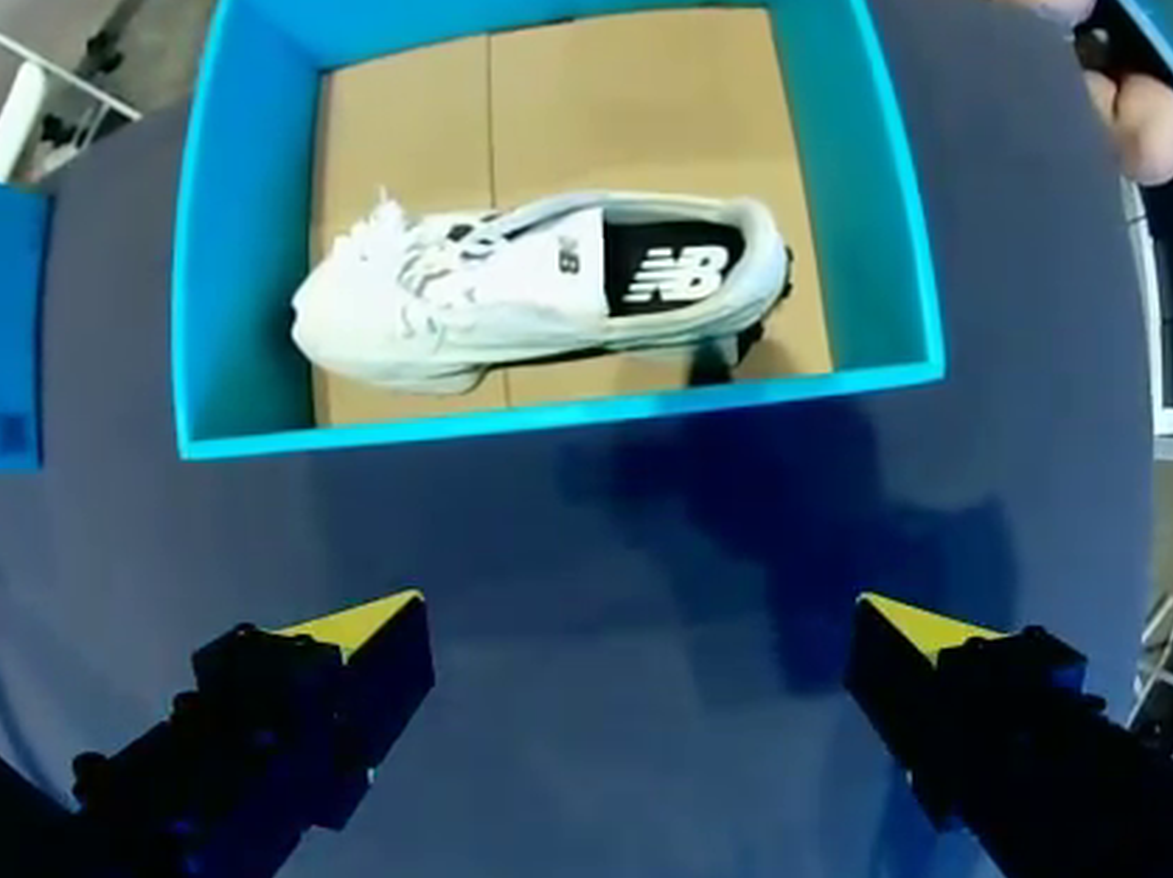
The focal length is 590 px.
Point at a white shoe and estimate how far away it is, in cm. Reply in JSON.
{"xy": [545, 284], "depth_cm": 26.8}
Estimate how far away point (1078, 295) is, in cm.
37.6
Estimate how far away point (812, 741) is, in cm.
36.7
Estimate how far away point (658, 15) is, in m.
0.375
